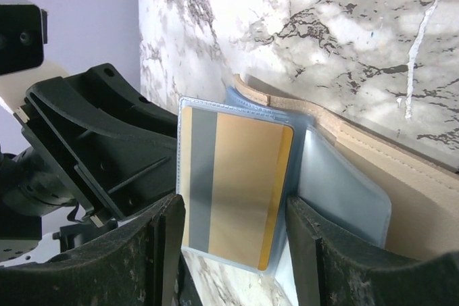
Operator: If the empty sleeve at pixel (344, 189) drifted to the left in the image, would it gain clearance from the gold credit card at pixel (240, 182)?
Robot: no
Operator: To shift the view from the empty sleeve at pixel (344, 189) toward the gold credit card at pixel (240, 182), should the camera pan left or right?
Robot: left
